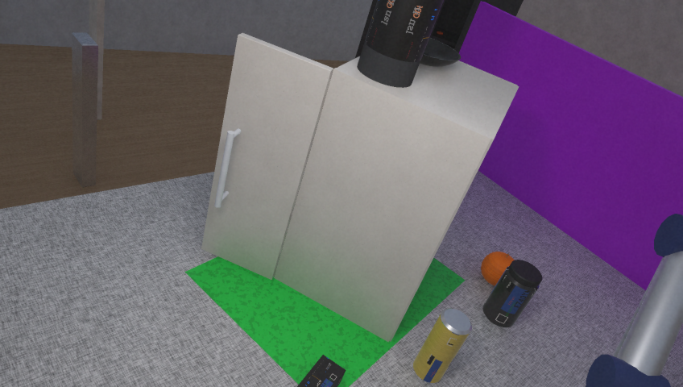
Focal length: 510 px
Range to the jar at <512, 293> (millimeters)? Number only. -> 973
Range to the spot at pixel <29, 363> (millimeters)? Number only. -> 695
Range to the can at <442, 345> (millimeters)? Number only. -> 806
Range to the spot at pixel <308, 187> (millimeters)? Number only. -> 836
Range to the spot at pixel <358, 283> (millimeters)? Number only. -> 879
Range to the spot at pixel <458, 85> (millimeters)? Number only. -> 834
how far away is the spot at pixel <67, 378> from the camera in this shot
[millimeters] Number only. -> 692
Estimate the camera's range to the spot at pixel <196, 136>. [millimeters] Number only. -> 2823
